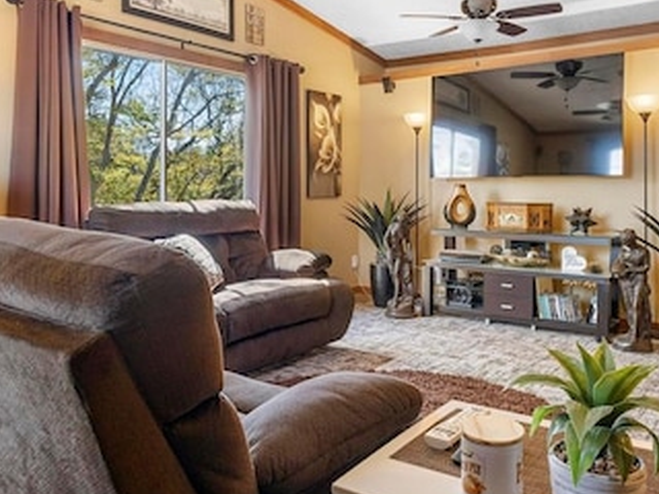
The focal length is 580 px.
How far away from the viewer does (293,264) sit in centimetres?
424

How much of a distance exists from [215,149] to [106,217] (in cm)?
154

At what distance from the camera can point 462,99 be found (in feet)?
17.0

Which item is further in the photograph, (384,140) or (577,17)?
(384,140)

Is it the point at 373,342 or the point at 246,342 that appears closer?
the point at 246,342

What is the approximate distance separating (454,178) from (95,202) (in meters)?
3.08

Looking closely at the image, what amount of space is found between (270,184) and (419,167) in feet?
5.18

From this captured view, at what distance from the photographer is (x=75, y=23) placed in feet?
12.1

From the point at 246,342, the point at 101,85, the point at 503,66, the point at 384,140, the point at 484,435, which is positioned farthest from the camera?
the point at 384,140

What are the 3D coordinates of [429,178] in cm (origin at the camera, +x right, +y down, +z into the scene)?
(99, -69, 563)

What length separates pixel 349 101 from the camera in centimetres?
600

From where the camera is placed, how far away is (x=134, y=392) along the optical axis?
92 cm

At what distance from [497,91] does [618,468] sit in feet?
14.8

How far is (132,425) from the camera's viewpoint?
92cm

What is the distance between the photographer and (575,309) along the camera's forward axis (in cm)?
445

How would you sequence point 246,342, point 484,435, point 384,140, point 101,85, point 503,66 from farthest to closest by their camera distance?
point 384,140, point 503,66, point 101,85, point 246,342, point 484,435

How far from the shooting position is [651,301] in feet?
14.4

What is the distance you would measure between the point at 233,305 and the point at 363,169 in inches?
129

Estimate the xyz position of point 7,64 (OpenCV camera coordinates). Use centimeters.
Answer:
(-196, -112, 351)

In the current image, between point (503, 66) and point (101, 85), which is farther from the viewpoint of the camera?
point (503, 66)

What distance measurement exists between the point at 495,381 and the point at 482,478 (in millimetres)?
2440

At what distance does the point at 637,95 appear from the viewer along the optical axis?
14.4 feet

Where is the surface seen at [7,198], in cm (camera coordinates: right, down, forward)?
(-197, -31, 359)
